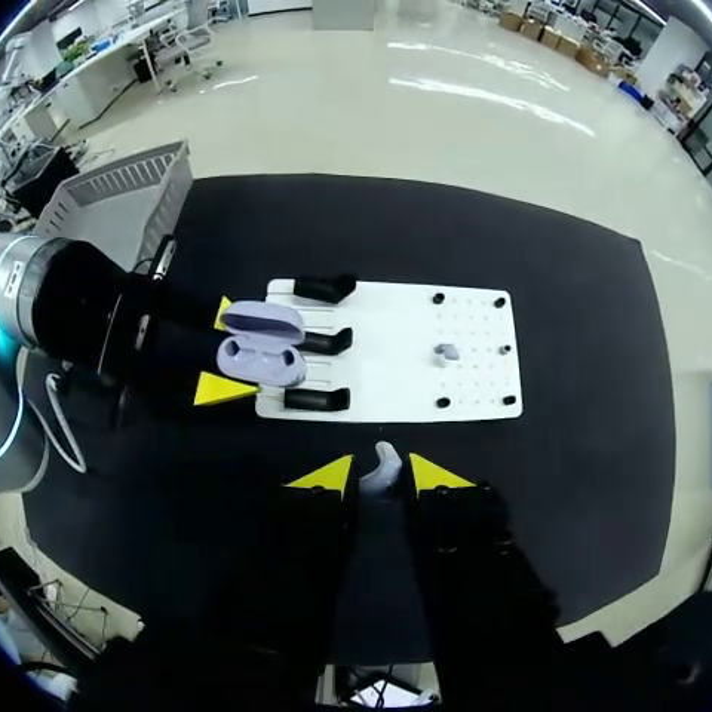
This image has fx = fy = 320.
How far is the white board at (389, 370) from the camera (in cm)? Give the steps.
True size ≈ 15.6 cm
Edges: (388, 422), (392, 284)
Size in pixels = sqrt((392 - 388)^2 + (422 - 284)^2) = 138 px
Depth = focal length * true size / size in pixels = 320 * 15.6 / 138 = 36.2 cm
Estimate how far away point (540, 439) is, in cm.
33.8
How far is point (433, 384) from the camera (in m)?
0.34
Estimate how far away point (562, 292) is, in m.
0.40
